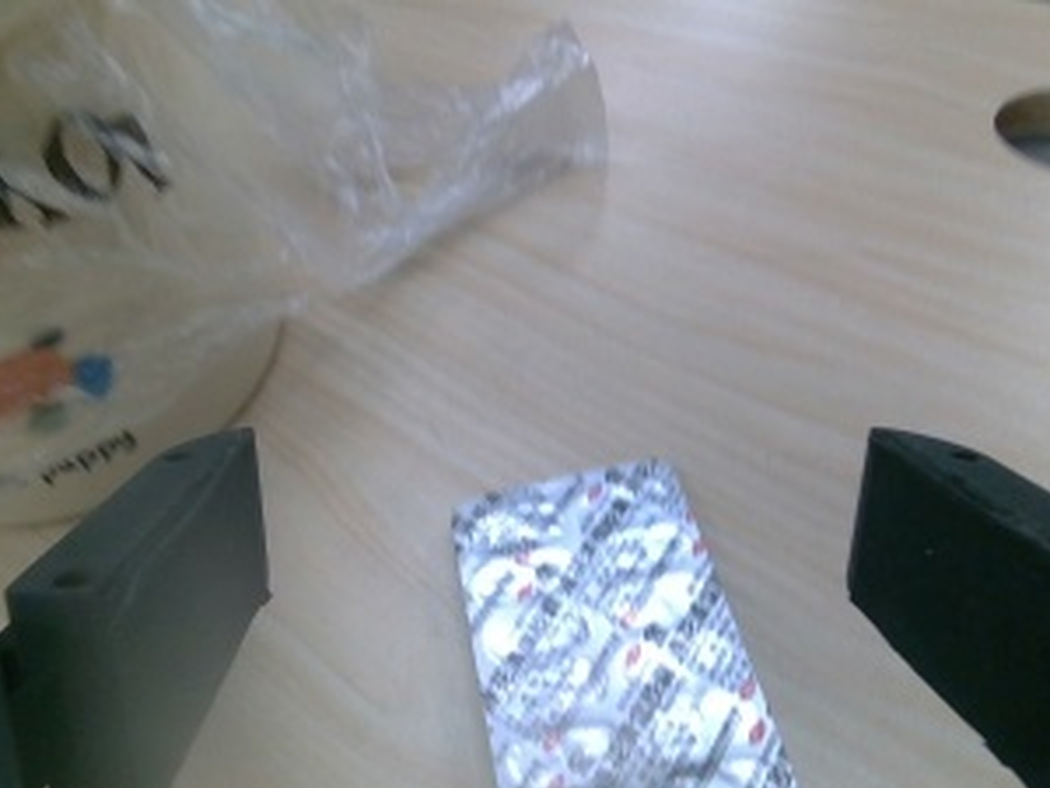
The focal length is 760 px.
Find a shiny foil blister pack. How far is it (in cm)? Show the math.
Pixel: (624, 660)
Edge pixels: (482, 687), (741, 641)
Size in the image = sqrt((741 - 482)^2 + (687 - 641)^2) = 263 px
Real size: about 5.6 cm
Distance from the camera = focal length * real size / size in the image = 760 * 5.6 / 263 = 16.2 cm
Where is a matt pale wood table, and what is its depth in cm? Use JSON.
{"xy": [831, 264], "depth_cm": 23.5}
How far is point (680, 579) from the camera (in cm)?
17.0
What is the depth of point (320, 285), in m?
0.200
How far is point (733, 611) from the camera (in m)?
0.174
